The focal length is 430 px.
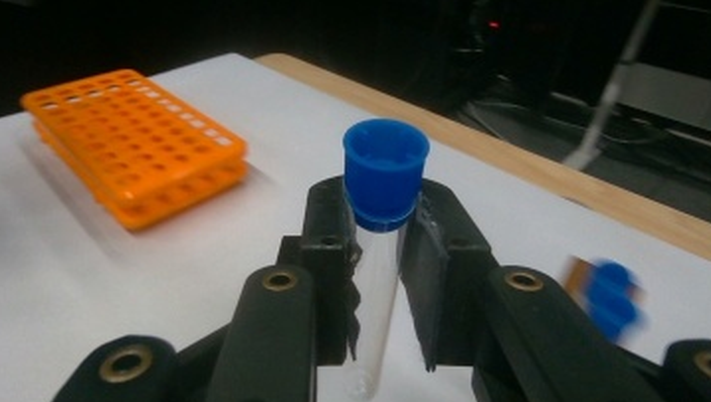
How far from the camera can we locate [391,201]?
8.0cm

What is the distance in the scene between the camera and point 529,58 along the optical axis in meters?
1.794

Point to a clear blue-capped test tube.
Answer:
[379, 252]

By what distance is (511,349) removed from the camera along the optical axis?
0.062 meters

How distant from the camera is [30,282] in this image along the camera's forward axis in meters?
0.307

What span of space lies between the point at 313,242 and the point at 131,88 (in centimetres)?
48.0

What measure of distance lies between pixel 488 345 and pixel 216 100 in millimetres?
549

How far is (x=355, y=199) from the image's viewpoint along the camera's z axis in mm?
82

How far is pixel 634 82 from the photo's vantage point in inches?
59.31

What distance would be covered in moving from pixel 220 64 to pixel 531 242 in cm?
51.7

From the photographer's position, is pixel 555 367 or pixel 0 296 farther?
pixel 0 296

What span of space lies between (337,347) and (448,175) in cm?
38.9

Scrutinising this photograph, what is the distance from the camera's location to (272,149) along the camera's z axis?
47.1cm

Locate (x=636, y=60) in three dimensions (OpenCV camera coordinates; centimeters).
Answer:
(94.6, -47.5, 147.9)

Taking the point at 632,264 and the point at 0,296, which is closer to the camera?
the point at 0,296

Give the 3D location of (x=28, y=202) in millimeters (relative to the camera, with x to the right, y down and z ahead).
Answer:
(-297, 2, 374)

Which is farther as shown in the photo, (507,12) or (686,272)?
(507,12)

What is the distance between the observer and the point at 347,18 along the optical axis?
163.7 cm
